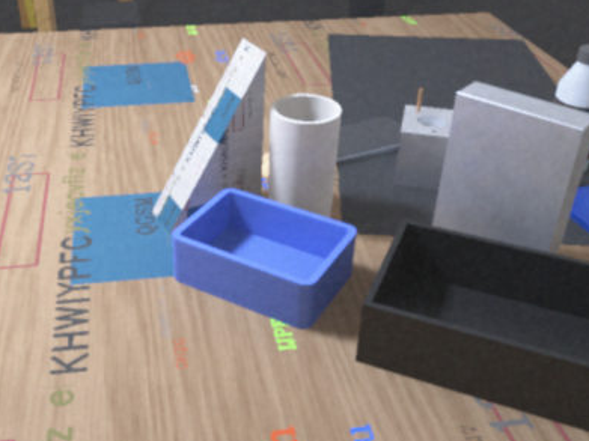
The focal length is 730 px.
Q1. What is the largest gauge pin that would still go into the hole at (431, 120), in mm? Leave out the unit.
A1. 30

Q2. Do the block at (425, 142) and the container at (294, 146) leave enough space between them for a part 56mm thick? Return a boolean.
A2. True

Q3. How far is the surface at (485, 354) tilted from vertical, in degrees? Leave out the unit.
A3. 0

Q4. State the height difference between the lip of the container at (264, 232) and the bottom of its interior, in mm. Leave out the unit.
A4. 40

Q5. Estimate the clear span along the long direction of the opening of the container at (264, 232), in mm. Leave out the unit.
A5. 125

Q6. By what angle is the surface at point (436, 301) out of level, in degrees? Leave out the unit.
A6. 0

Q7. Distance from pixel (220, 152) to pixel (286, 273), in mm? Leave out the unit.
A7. 134

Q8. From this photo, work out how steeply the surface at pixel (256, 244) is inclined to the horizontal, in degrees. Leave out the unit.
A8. 2

